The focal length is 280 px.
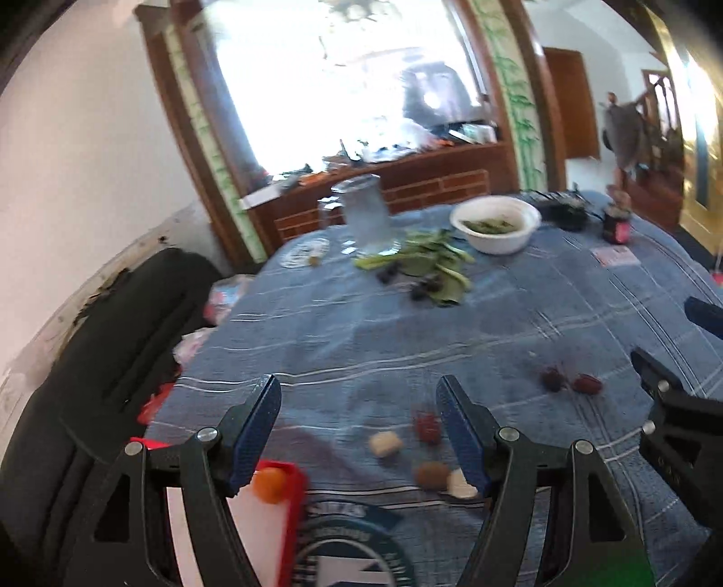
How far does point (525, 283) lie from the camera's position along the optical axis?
1.056 feet

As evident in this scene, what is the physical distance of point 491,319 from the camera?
0.296 meters

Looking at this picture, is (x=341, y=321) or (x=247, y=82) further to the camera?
(x=247, y=82)

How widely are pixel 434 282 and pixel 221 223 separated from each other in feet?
4.501

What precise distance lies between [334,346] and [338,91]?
3.917 feet

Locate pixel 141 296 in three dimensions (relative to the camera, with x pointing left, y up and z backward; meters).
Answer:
(0.879, 0.037, -0.880)

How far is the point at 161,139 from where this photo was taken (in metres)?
1.074

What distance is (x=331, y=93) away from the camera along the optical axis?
989 mm

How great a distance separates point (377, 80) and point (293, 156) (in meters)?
0.567

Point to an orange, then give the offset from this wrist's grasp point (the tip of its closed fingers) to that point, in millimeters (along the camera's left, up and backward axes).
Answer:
[270, 484], offset (72, -112, -55)

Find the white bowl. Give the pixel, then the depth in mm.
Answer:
[496,225], 398 mm

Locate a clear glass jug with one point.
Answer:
(366, 217)

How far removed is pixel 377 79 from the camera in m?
0.918

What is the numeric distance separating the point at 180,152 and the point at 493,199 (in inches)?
58.47

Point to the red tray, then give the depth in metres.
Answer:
[296, 506], 0.177 metres

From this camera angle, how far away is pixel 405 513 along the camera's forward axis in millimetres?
166

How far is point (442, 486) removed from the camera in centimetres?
16.8

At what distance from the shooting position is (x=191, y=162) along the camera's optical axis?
1.129m

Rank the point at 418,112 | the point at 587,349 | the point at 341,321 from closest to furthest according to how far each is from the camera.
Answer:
the point at 587,349
the point at 341,321
the point at 418,112

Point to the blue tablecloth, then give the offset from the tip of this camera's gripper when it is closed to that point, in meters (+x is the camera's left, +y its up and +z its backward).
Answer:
[407, 325], offset (-0.060, 0.010, -0.208)

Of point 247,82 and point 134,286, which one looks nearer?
point 134,286

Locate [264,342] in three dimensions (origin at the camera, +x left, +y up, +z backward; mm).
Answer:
(144, -55, -406)

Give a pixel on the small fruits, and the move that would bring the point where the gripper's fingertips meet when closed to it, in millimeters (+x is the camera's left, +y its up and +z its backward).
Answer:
(431,476), offset (-54, -90, -42)
